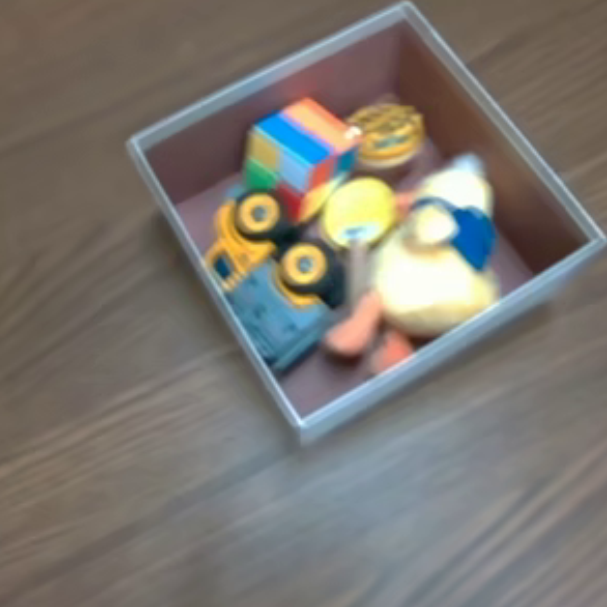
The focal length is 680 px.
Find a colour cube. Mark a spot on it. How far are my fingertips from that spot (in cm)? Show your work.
Where the fingertips would meet: pixel (297, 519), depth ≈ 9.5 cm
Colour cube: pixel (303, 141), depth ≈ 41.8 cm
Ahead = object depth − fingertip depth = 41.8 − 9.5 = 32.3 cm
Right of the fingertips ≈ 0.0 cm
Down from the fingertips ≈ -12.0 cm
Distance = √(ahead² + right² + down²) = √(32.3² + 0.0² + (-12.0)²) = 34.5 cm
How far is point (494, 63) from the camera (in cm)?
50.7
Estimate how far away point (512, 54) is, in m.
0.51
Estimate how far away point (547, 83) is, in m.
0.50
